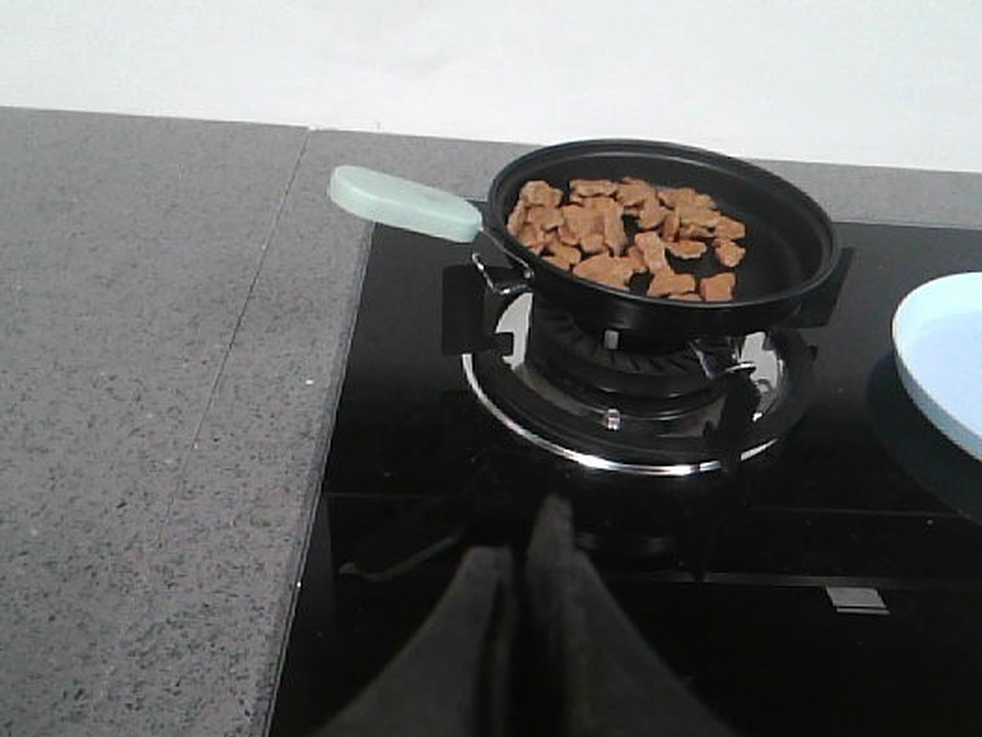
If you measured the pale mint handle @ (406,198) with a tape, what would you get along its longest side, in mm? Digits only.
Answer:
63
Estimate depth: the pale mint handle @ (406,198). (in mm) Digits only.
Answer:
361
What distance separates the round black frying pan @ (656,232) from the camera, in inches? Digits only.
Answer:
18.0
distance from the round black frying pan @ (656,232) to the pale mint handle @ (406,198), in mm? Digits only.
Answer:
146
